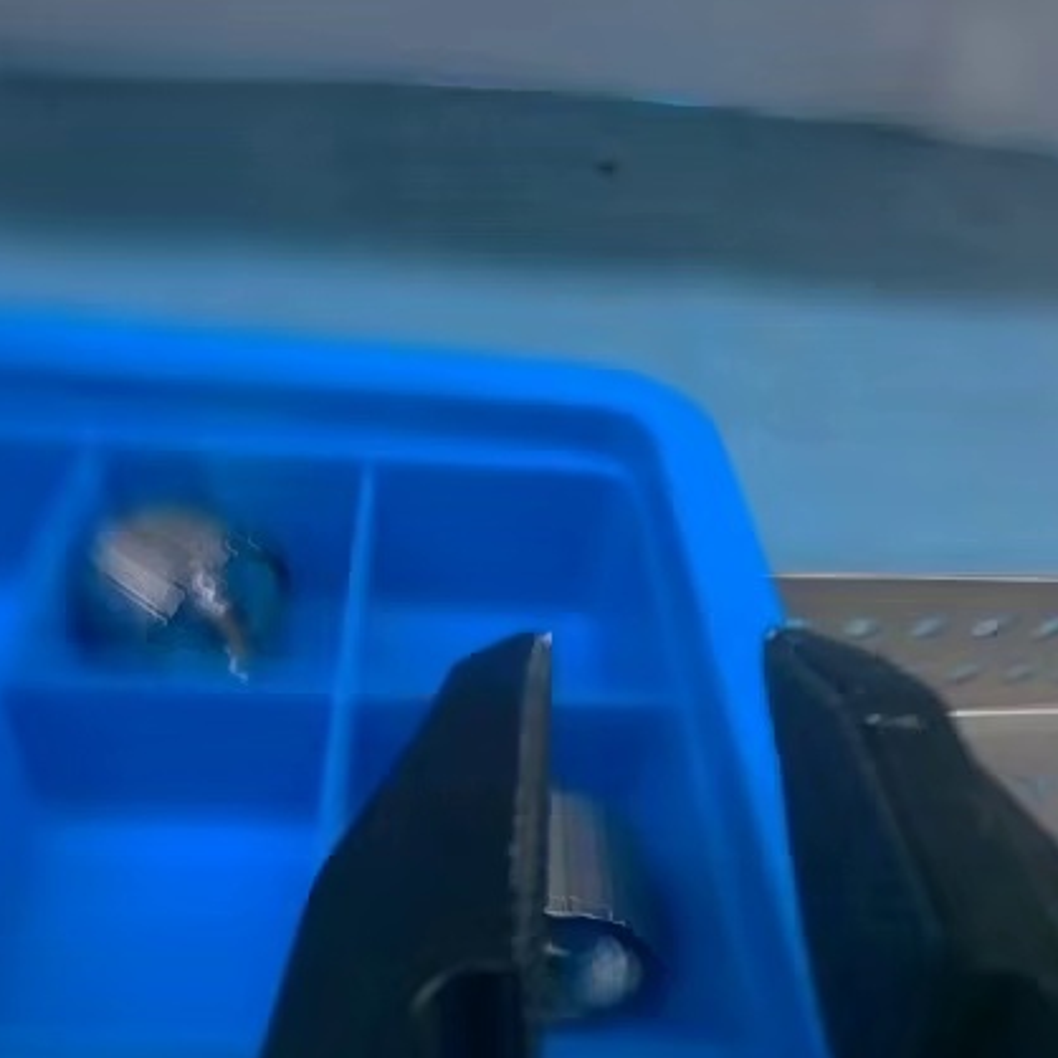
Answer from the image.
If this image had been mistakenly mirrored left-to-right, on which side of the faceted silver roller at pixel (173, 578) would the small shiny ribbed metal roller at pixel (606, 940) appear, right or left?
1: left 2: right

1

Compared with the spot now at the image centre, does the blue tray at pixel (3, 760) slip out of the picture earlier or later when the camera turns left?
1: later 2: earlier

1

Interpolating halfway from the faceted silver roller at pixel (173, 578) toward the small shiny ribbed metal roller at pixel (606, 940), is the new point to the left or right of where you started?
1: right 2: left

1

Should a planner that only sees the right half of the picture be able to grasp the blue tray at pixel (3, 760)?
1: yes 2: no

2

